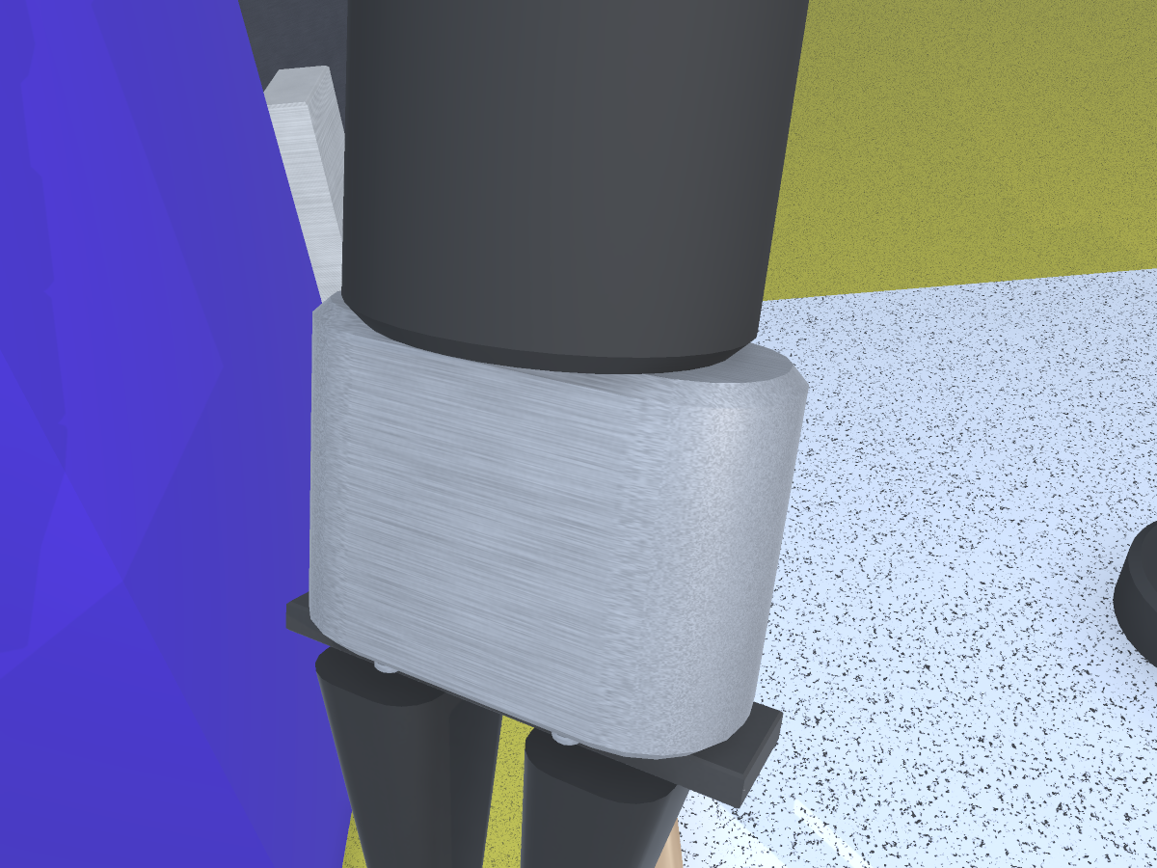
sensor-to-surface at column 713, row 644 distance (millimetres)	137
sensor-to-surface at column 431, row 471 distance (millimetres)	143
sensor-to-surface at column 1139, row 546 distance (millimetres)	443
